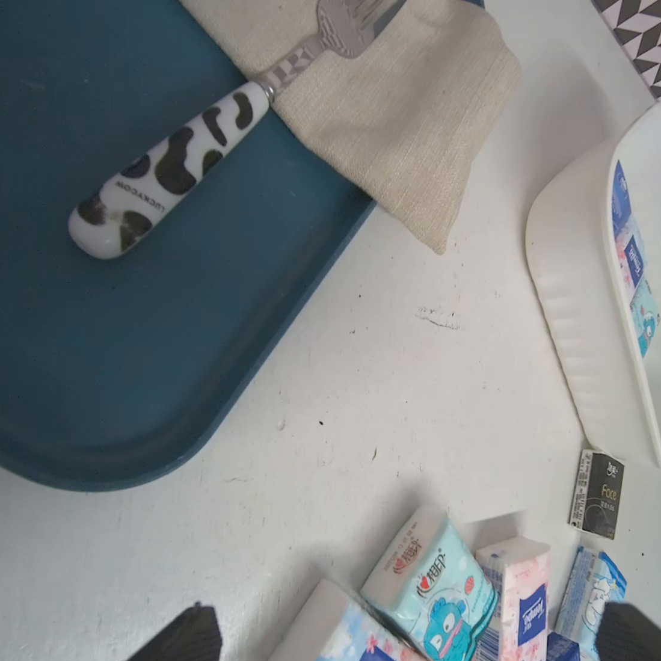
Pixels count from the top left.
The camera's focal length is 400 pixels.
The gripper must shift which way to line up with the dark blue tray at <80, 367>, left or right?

left

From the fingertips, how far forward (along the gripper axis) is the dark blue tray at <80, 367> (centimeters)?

5.5 centimeters

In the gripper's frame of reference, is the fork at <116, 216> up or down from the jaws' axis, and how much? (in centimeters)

7.4 centimeters up

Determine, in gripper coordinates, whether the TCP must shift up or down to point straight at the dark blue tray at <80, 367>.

up

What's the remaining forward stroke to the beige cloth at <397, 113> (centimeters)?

15.7 centimeters

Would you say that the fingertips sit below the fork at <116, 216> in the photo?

yes

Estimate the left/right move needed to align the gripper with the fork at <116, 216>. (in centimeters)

8.2 centimeters left

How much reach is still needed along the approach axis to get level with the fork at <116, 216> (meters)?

0.070 meters

